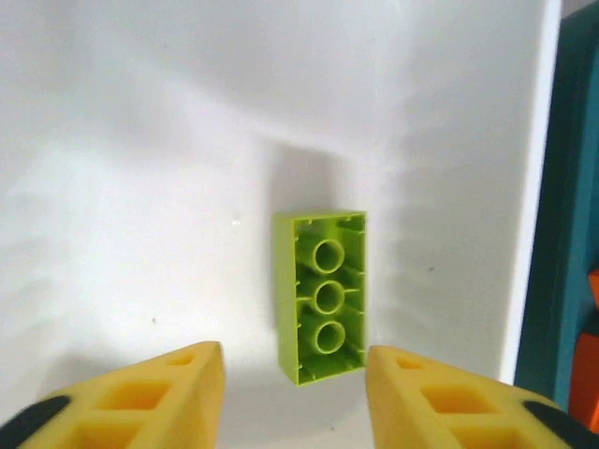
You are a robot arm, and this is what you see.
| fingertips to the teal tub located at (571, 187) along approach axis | 0.039 m. |
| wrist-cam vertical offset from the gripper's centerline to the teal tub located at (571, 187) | 0.033 m up. |
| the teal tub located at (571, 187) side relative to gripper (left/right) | Right. |
